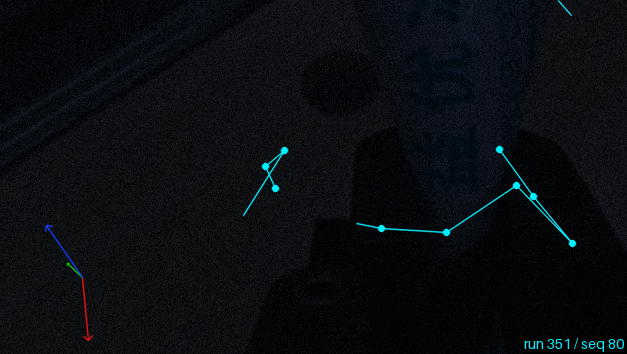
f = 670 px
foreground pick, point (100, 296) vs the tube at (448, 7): The tube at (448, 7).
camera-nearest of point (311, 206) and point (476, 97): Point (476, 97).
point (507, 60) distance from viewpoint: 3.1 in.
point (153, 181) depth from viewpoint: 15.6 in.
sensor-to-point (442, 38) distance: 3.0 in.
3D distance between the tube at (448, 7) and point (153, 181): 13.4 in.
